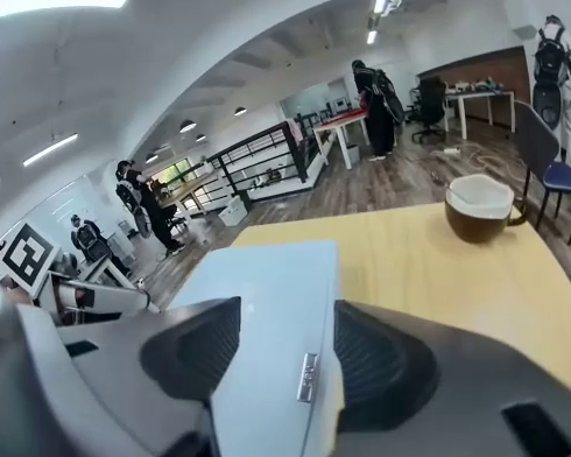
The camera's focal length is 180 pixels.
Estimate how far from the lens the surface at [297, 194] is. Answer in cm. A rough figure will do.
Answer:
252 cm
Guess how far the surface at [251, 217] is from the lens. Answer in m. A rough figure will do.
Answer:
2.51 m
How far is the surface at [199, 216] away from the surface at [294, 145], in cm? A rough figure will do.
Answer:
265 cm
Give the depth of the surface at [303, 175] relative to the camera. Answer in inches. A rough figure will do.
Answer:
100 in
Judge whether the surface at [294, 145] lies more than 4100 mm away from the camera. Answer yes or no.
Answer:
No
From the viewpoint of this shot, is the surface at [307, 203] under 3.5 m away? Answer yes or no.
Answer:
Yes
